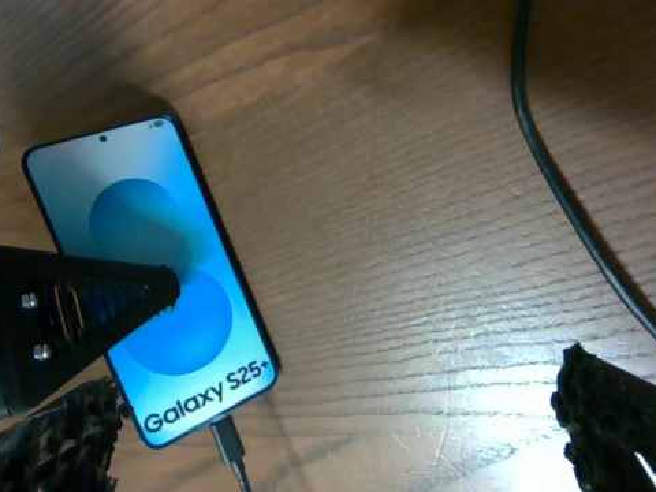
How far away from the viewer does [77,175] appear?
214mm

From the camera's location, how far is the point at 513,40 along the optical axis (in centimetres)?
16.6

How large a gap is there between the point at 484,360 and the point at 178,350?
14.7 centimetres

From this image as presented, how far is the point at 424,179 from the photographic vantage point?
0.627ft

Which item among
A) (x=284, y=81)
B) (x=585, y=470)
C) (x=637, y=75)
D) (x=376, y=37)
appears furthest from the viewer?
(x=284, y=81)

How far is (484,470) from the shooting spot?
0.211m

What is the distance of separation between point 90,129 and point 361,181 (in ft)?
0.573

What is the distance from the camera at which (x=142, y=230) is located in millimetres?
223

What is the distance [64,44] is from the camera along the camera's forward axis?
0.257 metres

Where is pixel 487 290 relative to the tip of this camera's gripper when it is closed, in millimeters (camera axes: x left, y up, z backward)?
(-70, 15, -96)

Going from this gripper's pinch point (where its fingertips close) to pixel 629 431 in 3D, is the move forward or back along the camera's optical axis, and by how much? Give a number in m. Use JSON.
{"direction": "back", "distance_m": 0.023}

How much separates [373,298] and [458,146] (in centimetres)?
7.9

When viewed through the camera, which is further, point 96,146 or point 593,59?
point 96,146

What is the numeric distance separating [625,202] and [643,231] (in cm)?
1.2

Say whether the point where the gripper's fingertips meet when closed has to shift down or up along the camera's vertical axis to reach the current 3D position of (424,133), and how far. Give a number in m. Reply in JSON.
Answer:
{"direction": "up", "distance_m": 0.082}

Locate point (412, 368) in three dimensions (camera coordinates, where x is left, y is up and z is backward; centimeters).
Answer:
(-4.0, -5.9, -21.4)

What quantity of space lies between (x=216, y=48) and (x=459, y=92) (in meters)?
0.120

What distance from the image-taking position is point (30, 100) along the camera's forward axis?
0.278 meters

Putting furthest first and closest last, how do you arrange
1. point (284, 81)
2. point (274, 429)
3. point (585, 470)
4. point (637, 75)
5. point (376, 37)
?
point (274, 429) → point (284, 81) → point (376, 37) → point (637, 75) → point (585, 470)

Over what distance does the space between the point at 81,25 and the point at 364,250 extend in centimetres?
20.7

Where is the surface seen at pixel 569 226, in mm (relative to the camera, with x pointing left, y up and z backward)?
(-93, 8, -173)

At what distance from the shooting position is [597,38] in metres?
0.156

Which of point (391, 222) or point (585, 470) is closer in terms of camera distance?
point (585, 470)

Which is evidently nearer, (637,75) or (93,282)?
(637,75)

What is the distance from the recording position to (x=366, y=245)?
209 mm

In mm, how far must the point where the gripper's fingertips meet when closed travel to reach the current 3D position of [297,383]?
155

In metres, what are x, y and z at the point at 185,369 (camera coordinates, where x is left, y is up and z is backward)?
(0.072, -0.062, -0.222)
